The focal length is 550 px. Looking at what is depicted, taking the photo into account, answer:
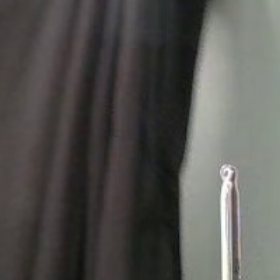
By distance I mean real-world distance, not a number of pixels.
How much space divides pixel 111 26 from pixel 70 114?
0.205 metres

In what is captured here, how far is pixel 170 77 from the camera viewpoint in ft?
3.928

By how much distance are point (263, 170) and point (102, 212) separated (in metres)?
0.369

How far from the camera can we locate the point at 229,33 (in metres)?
1.418

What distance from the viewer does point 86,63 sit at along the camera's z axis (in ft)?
3.971

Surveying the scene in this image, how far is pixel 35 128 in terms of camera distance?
4.171 feet

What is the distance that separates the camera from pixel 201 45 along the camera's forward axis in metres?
1.290

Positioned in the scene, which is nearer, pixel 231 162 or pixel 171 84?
pixel 171 84

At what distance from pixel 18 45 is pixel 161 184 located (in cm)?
48.3

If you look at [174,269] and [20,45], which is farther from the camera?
[20,45]

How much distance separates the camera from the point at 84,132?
46.95 inches

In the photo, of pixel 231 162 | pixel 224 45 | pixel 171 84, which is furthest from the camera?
pixel 224 45

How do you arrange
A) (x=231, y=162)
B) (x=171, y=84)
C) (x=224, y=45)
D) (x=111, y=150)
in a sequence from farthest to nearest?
(x=224, y=45) → (x=231, y=162) → (x=171, y=84) → (x=111, y=150)

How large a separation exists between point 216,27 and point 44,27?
0.460m

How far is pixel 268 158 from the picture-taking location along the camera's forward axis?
3.852 feet

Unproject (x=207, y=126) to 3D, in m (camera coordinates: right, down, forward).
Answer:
(0.183, -0.035, 1.467)

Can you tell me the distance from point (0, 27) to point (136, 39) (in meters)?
0.387

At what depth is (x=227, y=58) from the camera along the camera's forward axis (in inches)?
55.54

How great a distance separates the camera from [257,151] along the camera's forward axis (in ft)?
4.009

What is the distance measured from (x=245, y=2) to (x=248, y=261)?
62.8 cm

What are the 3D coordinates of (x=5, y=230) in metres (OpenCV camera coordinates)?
(-0.297, 0.202, 1.252)

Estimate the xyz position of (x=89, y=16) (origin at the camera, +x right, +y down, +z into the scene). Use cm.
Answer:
(-10.8, -26.9, 123.4)

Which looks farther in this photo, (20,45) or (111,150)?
(20,45)
